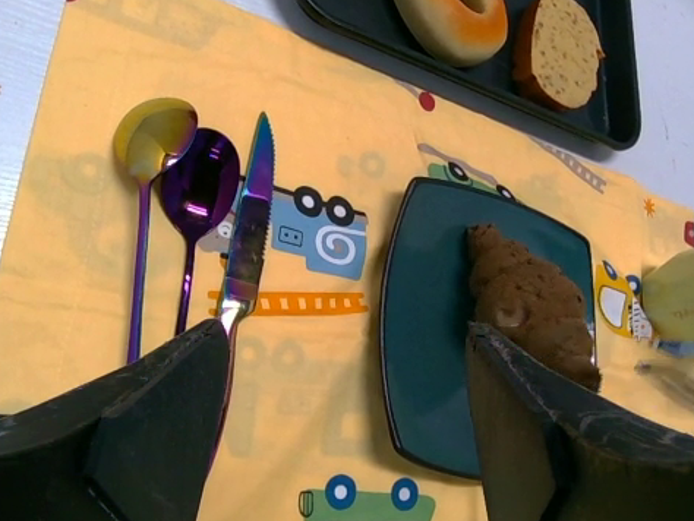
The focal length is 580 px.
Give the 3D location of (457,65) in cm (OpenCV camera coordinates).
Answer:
(8.0, -14.0, 41.3)

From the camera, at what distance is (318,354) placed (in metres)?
0.322

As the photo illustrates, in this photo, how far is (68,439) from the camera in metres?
0.073

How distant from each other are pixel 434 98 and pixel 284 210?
0.152 metres

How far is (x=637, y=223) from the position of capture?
50.4 centimetres

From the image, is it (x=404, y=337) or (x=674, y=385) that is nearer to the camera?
(x=404, y=337)

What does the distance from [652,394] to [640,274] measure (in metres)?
0.102

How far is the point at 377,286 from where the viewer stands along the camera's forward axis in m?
0.350

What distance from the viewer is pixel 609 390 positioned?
43.5 centimetres

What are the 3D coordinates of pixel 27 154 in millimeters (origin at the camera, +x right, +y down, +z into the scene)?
(-148, -49, 271)

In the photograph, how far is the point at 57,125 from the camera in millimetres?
280

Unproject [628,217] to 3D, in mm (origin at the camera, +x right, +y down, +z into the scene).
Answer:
(249, -38, 499)

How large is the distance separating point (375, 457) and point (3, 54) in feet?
0.919

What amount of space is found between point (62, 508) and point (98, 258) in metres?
0.225

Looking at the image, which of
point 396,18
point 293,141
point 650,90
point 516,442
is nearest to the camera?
point 516,442

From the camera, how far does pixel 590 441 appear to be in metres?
0.071

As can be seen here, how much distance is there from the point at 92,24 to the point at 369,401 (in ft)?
0.824

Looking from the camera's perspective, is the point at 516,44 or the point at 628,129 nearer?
the point at 516,44

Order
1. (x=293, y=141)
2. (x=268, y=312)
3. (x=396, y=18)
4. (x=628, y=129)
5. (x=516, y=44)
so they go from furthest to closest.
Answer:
1. (x=628, y=129)
2. (x=516, y=44)
3. (x=396, y=18)
4. (x=293, y=141)
5. (x=268, y=312)

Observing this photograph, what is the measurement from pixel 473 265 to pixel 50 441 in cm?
31.4

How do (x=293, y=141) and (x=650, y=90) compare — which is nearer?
(x=293, y=141)

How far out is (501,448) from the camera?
0.356ft

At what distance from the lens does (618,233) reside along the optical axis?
1.595 feet
